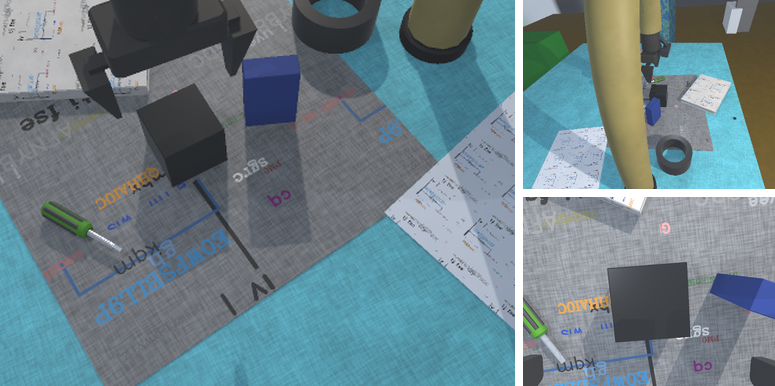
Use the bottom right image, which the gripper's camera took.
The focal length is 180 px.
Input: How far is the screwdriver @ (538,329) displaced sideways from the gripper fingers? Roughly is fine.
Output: Maybe 13 centimetres left.
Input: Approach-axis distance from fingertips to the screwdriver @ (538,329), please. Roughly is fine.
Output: 13 centimetres more.
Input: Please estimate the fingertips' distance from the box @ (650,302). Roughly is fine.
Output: That's about 8 centimetres.
